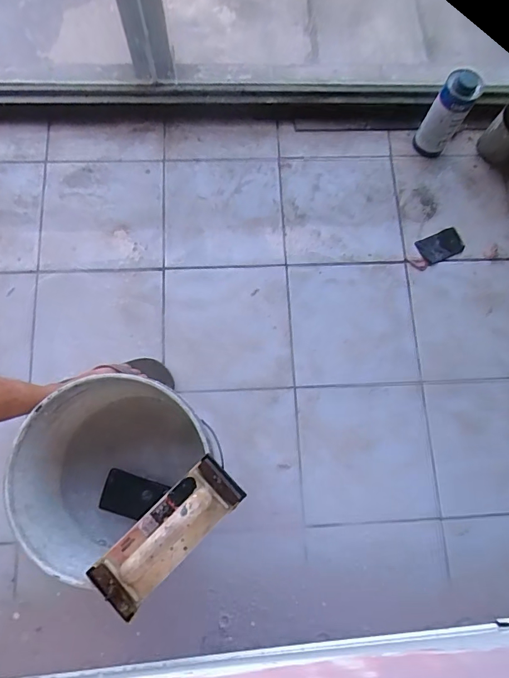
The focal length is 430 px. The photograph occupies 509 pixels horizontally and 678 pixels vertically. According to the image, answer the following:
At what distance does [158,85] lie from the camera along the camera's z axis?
1144 millimetres

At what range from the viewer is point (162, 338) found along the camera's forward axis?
3.438 feet

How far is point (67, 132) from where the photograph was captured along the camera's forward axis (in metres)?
1.20

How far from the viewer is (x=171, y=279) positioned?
109.4 centimetres

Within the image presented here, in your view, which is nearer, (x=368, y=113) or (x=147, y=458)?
(x=147, y=458)

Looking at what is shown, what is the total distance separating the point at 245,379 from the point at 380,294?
402 mm

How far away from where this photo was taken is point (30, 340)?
105.1 cm

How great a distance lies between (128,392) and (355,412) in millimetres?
522

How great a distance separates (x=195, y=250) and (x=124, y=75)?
51.3cm

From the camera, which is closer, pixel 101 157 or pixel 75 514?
pixel 75 514

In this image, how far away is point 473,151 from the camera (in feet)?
3.86

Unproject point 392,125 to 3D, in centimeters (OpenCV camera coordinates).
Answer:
(35.9, -55.6, 113.1)

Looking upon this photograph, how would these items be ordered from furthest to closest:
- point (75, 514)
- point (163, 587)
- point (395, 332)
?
point (395, 332) → point (163, 587) → point (75, 514)

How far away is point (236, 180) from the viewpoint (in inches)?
45.12

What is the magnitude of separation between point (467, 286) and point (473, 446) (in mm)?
394

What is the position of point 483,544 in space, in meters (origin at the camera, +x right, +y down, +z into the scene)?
(0.527, 0.473, 1.000)

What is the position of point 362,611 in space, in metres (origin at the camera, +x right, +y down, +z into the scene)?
(0.229, 0.579, 0.923)

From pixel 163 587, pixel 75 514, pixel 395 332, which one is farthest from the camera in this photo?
pixel 395 332

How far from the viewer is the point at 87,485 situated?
803mm

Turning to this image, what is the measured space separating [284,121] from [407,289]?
54.6 cm

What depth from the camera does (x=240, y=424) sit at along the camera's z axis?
39.84 inches

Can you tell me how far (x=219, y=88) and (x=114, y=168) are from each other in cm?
34.6

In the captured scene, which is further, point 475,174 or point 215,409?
point 475,174
